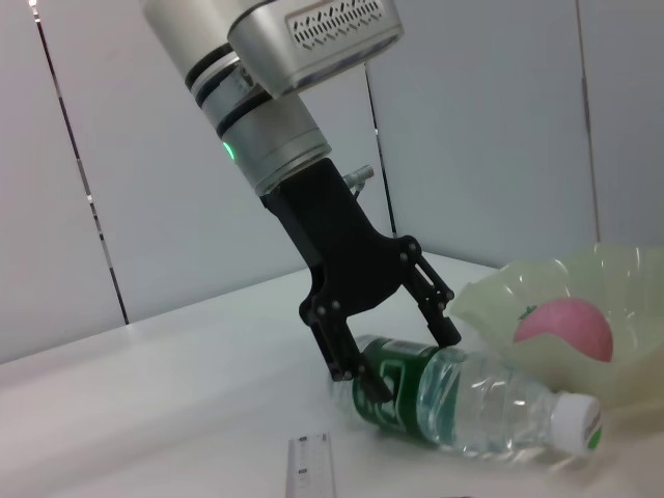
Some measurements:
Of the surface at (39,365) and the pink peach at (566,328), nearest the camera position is the pink peach at (566,328).
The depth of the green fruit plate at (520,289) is 55.3 cm.
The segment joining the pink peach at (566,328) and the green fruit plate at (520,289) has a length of 12.8 cm.
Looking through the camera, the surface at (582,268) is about 55.5 cm away.
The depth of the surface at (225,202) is 84.4 cm.
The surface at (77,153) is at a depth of 76.0 cm.
